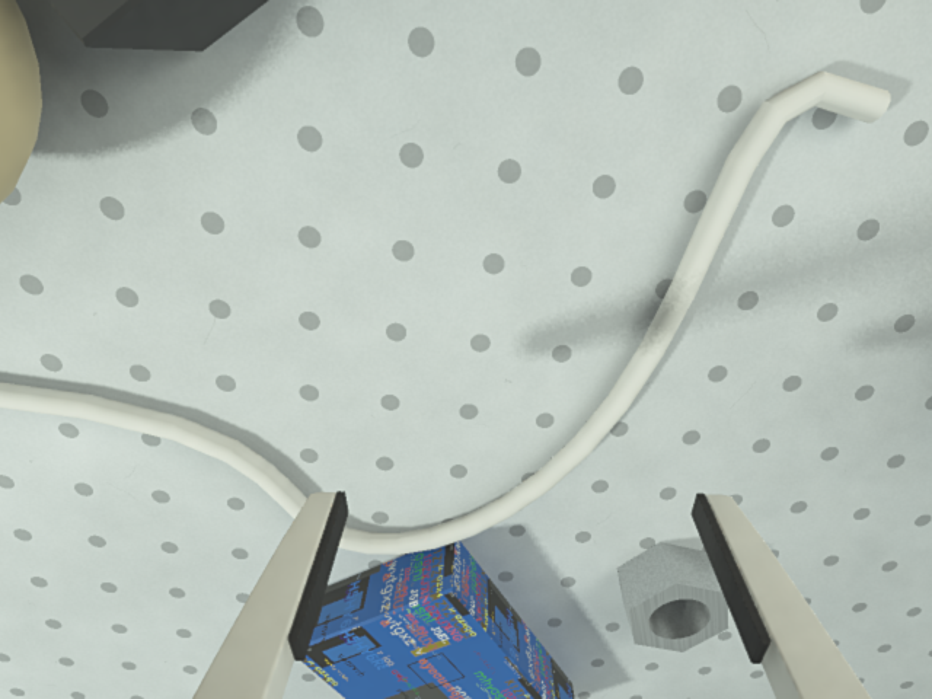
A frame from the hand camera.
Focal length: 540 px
aligned with the spot at [526, 274] within 50 millimetres? Return a boolean. -> true
tool tip to the nut, distance please
In millimeters, please. -> 87
What's the distance between the gripper's fingertips and the box seen at [428, 635], in millimeters? -> 85
